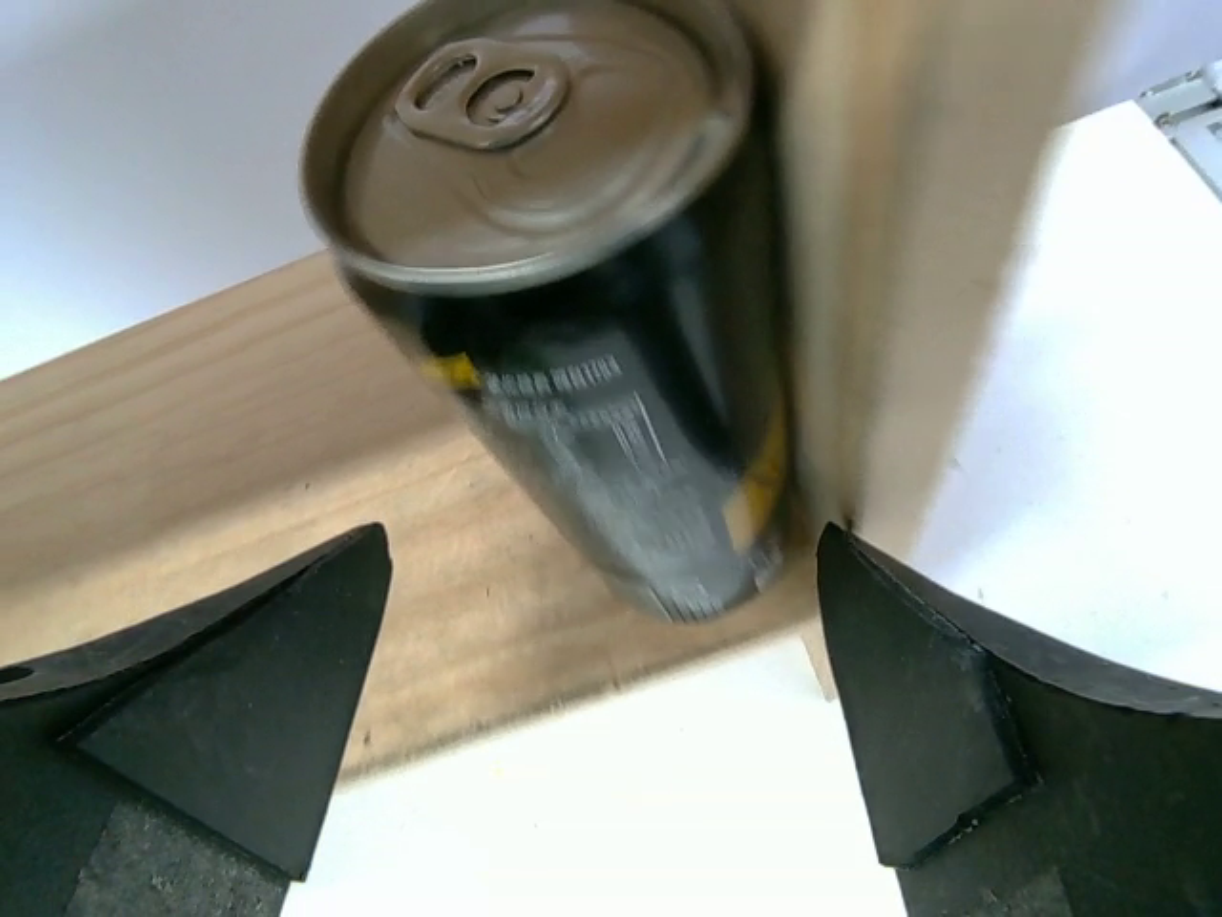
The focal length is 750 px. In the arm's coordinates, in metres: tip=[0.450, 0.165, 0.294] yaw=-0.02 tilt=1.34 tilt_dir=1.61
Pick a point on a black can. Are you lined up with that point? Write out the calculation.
Black can: pixel (573, 325)
Spot straight below the gripper: (599, 547)
Offset right in the picture: about 0.019 m (measured parallel to the ground, though from here the point appears left of the landing spot)
Offset up in the picture: about 0.000 m
Picture right, in the arm's axes = (cos(yaw), sin(yaw)) = (cos(-0.02), sin(-0.02)) = (1.000, -0.020)
Picture up, in the arm's axes = (-sin(yaw), cos(yaw)) = (0.020, 1.000)
Move = offset right * picture right + offset up * picture up = 0.019 * (1.000, -0.020) + 0.000 * (0.020, 1.000) = (0.019, 0.000) m
Goal = tip + move = (0.450, 0.165) + (0.019, 0.000) = (0.469, 0.165) m
Length of the move = sqrt(0.019^2 + 0.000^2) = 0.019 m
Lined up (within 0.02 m)? 0.019 < 0.02, so yes
